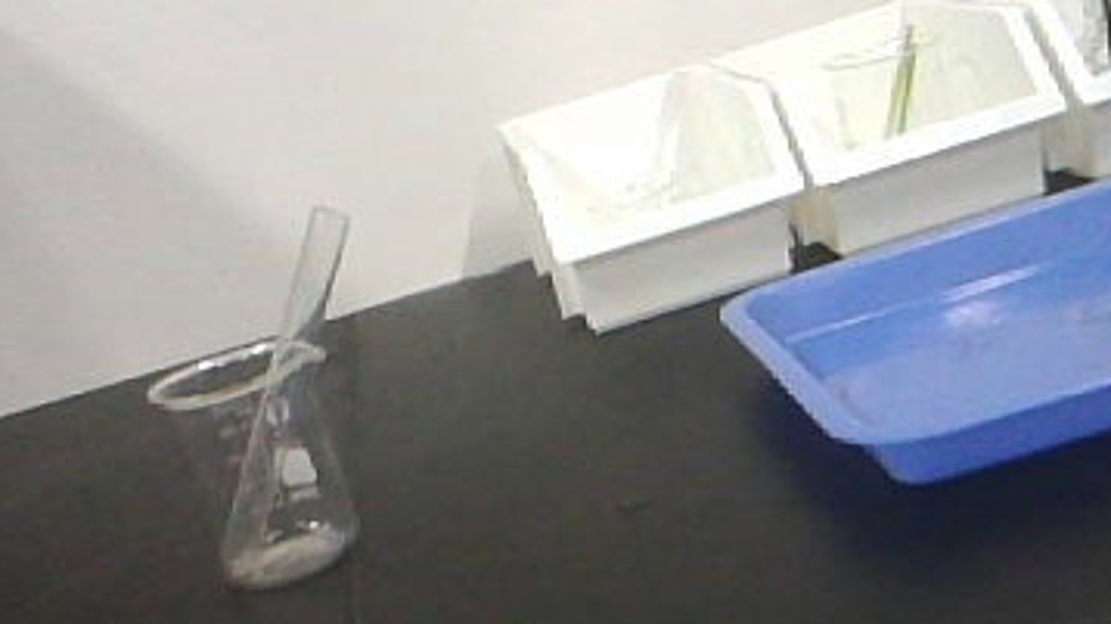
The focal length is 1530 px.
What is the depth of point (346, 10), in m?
1.127
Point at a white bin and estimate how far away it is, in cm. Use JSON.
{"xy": [678, 225], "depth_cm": 90.4}
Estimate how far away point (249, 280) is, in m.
1.185
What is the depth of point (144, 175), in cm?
115.2
